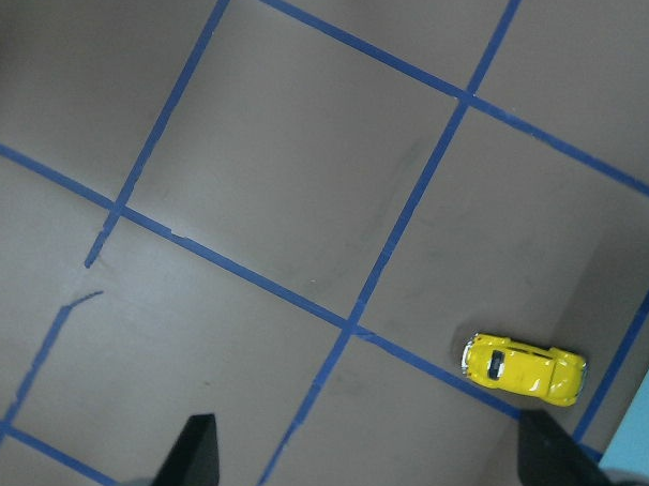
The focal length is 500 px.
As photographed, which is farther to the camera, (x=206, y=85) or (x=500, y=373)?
(x=206, y=85)

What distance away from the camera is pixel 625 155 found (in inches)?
17.96

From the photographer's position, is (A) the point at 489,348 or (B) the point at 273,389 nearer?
(A) the point at 489,348

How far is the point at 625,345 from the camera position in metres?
0.461

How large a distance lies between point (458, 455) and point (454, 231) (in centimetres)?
21.4

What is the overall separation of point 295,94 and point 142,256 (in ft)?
0.692

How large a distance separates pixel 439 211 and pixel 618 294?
0.186m

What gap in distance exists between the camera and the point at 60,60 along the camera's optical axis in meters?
0.471

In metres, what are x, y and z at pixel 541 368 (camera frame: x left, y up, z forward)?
(-0.190, -0.111, 0.432)

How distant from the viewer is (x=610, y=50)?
454 millimetres

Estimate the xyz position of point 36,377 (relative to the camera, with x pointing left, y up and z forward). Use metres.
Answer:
(0.278, -0.130, 0.482)

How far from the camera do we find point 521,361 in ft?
1.421

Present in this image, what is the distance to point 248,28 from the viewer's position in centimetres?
46.5

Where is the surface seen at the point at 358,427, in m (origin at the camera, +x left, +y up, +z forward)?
(-0.032, -0.176, 0.473)

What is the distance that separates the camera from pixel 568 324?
46.4cm

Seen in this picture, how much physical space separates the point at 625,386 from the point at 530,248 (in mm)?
159

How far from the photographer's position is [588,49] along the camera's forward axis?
0.455 metres

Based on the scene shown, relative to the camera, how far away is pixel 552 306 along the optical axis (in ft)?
1.522

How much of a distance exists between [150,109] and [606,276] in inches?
18.03

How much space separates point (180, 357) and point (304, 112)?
0.261 m

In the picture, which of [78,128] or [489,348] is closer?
[489,348]
